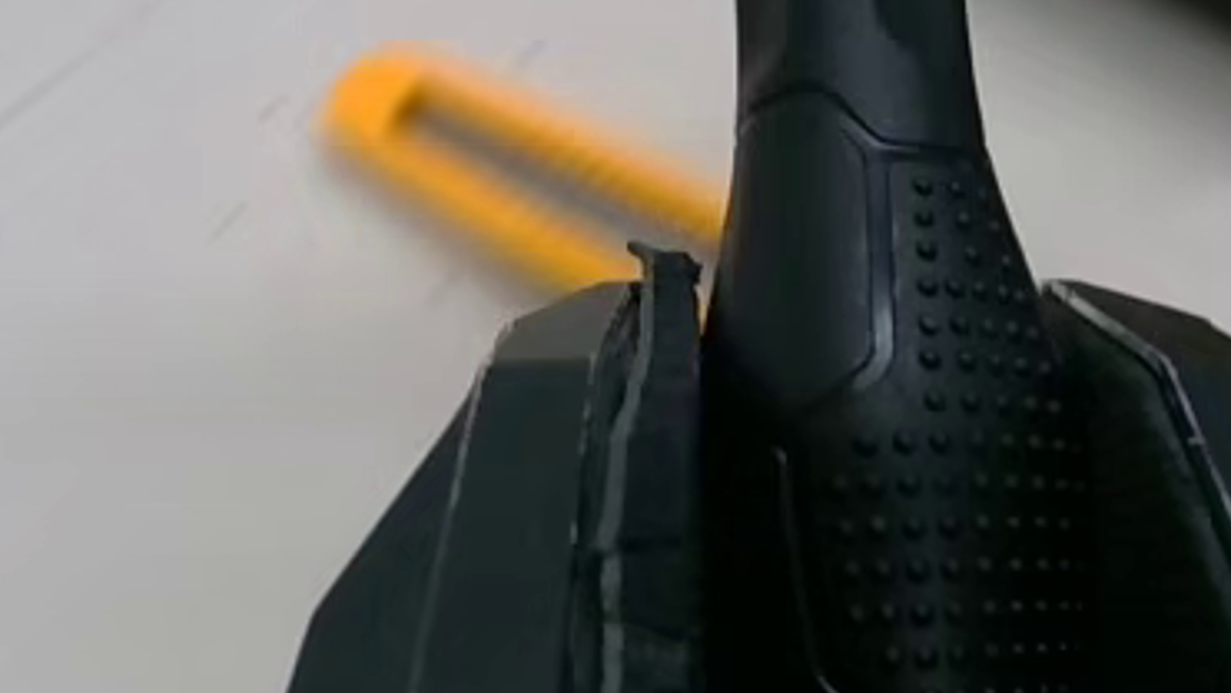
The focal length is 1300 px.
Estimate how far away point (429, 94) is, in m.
0.284
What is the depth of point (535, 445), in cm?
6.7
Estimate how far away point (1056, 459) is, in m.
0.078
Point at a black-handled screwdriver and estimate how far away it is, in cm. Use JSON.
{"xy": [870, 442], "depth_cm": 7.5}
